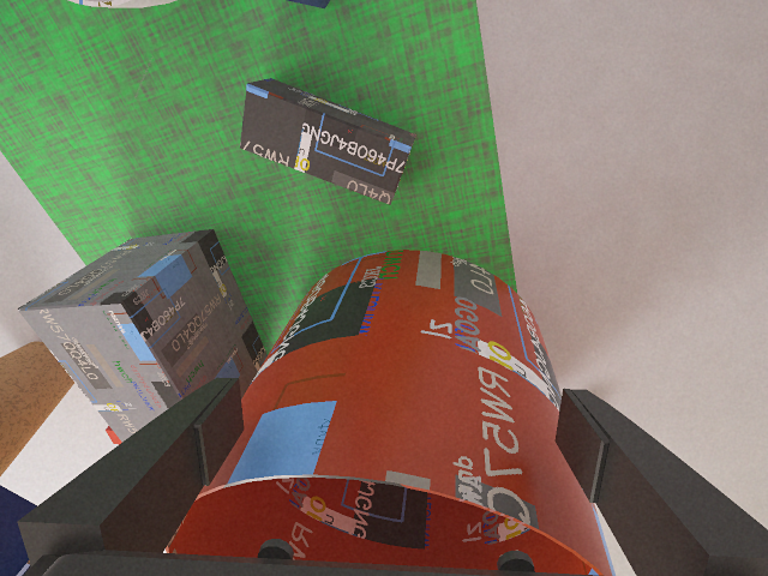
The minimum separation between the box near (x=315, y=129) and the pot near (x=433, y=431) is 32 millimetres.
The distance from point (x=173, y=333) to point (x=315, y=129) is 109 millimetres.
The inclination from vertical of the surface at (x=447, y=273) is 1 deg.
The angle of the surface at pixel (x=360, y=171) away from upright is 90 deg.
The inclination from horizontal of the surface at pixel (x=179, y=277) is 90 deg.
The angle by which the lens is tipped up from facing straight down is 34 deg.
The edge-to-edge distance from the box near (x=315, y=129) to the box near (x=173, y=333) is 60 millimetres.
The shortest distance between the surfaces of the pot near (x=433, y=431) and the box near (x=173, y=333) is 17 millimetres.
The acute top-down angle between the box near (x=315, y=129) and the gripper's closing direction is 19 deg.
